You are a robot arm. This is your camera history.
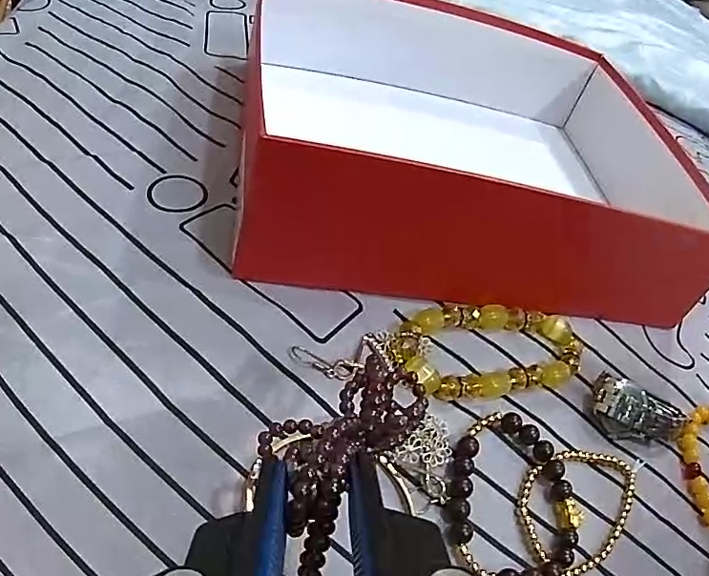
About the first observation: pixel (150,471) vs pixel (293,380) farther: Pixel (293,380).
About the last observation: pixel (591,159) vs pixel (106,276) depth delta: 164 mm.
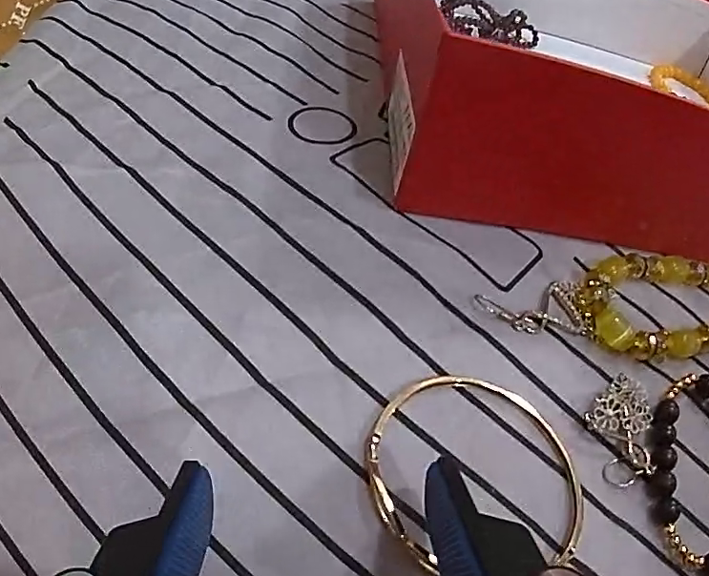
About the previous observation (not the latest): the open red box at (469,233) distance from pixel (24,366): 163 mm.
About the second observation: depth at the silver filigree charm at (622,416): 155 mm.
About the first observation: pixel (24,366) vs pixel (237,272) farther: Pixel (237,272).
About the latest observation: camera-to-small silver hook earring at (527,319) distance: 174 mm.
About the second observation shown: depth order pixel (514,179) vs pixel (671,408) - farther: Pixel (514,179).
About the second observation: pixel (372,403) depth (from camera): 148 mm.
